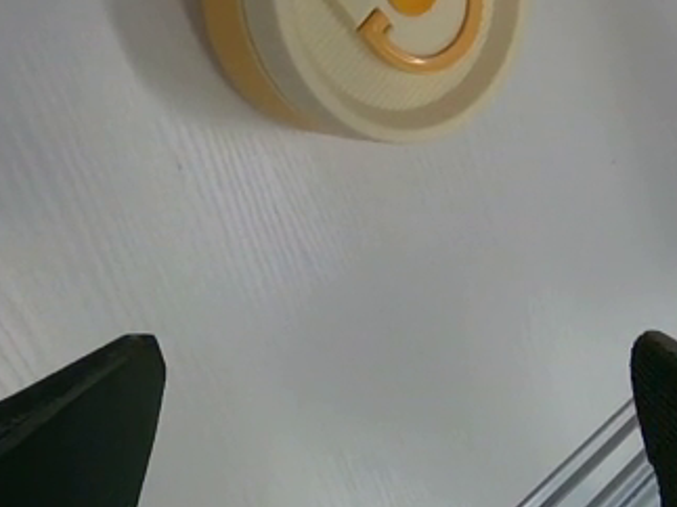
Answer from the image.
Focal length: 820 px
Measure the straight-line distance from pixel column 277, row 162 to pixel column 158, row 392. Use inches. About 8.2 in.
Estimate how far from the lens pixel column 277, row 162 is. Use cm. About 34.8 cm.
